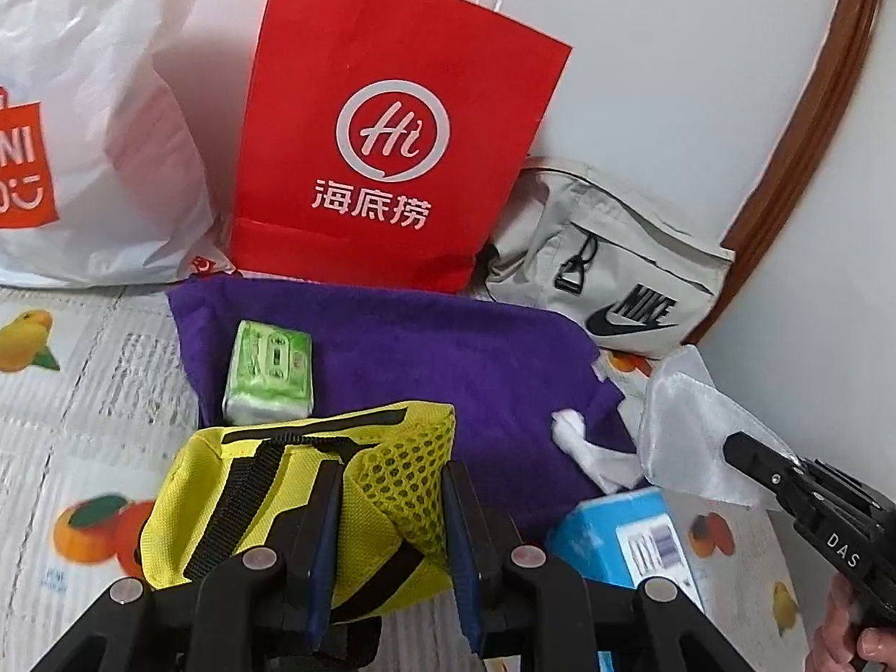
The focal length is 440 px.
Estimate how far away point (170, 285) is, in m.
0.343
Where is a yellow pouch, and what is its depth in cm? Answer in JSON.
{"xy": [297, 476], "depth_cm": 11.5}
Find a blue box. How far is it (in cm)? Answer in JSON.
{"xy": [637, 539], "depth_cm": 23.6}
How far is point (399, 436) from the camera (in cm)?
11.6
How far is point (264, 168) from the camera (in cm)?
31.9
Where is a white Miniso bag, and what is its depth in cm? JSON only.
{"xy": [66, 113], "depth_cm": 17.9}
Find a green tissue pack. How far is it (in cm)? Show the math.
Position in the image: (272, 380)
Edges: (227, 373), (312, 373)
Size in pixels = 312 - 227 = 85 px
True size: about 5.6 cm
Distance = focal length * true size / size in pixels = 440 * 5.6 / 85 = 29.0 cm
